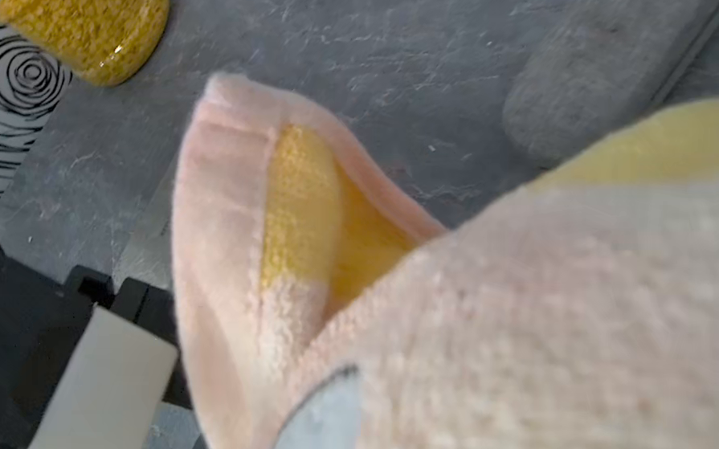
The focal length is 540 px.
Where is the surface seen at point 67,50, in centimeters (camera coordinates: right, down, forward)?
(-29.2, -16.2, 50.5)

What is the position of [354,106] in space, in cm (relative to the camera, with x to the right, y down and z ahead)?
(-0.5, -7.9, 38.2)

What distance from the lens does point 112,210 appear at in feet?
1.617

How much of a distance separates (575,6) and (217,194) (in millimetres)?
260

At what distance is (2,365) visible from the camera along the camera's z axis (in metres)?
0.092

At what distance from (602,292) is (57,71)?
76.7 cm

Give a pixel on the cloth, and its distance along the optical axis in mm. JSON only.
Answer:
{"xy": [684, 425], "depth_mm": 50}

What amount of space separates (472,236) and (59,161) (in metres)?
0.620

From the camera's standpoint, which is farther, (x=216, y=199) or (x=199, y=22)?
(x=199, y=22)

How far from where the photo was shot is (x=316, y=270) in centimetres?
8.7

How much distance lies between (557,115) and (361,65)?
16.3 centimetres

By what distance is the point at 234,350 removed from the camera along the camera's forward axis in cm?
8.6

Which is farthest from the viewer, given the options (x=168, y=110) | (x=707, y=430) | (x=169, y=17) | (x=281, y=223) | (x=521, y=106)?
(x=169, y=17)

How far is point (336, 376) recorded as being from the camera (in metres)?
0.065

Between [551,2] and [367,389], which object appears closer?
[367,389]

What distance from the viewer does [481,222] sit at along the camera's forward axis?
6.9 centimetres

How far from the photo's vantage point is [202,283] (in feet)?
0.292

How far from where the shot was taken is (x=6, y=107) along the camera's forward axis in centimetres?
64.2
